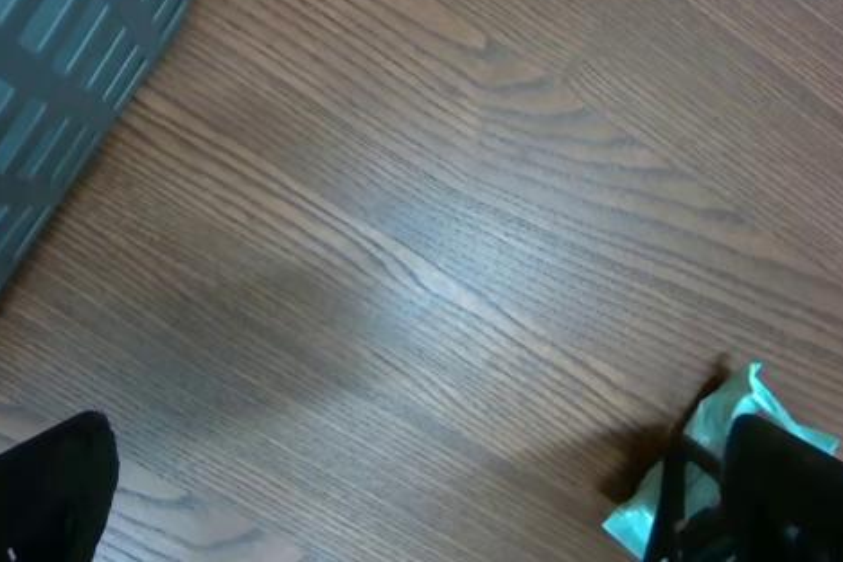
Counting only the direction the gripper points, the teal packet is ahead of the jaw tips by 18 centimeters.
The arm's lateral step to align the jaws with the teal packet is 18 centimeters to the right.
